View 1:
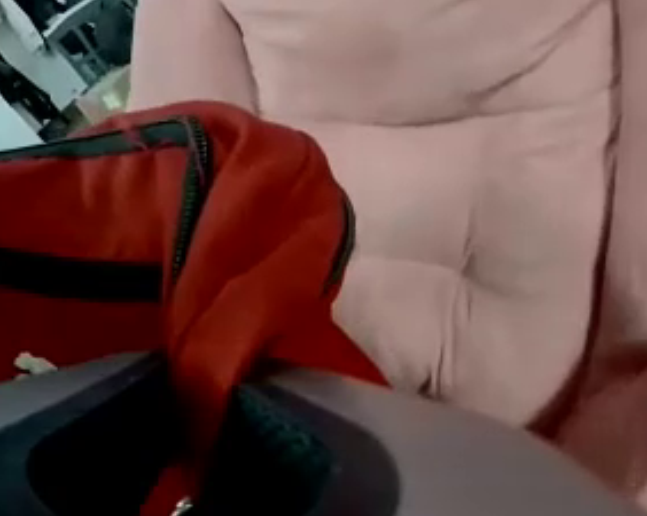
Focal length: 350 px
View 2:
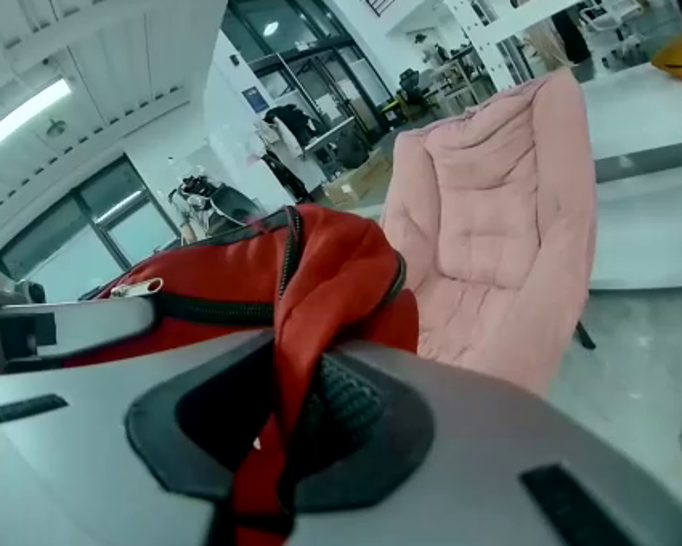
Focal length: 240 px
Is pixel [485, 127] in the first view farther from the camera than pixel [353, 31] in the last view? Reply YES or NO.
NO.
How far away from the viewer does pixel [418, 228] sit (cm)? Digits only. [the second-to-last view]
34.3
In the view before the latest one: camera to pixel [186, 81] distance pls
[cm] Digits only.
33.0
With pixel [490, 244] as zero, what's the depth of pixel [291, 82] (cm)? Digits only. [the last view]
273.3
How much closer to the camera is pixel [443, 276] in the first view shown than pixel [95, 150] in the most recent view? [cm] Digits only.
136.0
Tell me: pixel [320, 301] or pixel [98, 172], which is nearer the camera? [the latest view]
pixel [320, 301]
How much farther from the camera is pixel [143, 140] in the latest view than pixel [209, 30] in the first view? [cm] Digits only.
175.6
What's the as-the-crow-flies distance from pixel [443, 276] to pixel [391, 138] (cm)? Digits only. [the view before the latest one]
13.7
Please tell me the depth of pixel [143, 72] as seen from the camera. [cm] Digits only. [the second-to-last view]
32.4
